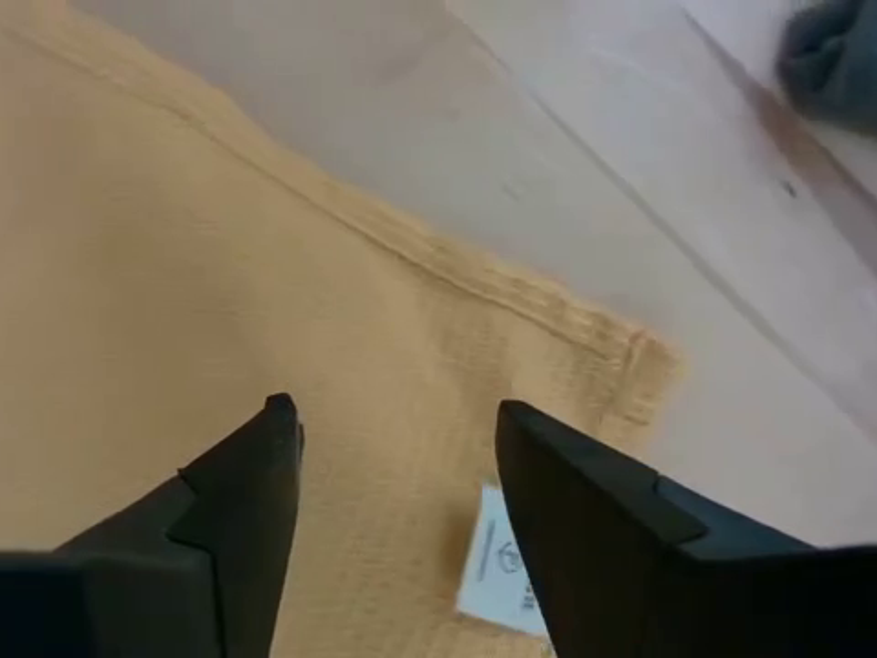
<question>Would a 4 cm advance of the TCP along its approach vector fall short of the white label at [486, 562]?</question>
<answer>No.</answer>
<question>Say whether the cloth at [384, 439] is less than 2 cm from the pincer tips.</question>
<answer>No.</answer>
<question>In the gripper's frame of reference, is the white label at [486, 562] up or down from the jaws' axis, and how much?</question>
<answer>Down by 5.1 cm.</answer>
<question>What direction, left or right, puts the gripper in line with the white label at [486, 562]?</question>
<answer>Right.</answer>
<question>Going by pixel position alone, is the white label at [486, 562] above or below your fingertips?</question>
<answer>Below.</answer>
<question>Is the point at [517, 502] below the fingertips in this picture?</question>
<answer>Yes.</answer>
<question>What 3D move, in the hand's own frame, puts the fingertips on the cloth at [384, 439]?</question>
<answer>Left by 0.5 cm, down by 2.2 cm, forward by 3.5 cm.</answer>
